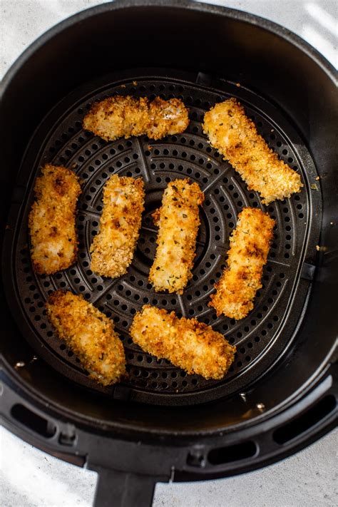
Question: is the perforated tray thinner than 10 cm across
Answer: No

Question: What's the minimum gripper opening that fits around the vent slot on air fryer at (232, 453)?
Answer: 0.8 cm

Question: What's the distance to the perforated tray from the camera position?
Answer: 49.9 cm

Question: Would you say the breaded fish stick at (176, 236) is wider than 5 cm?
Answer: No

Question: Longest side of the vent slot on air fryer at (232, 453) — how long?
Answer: 2.7 cm

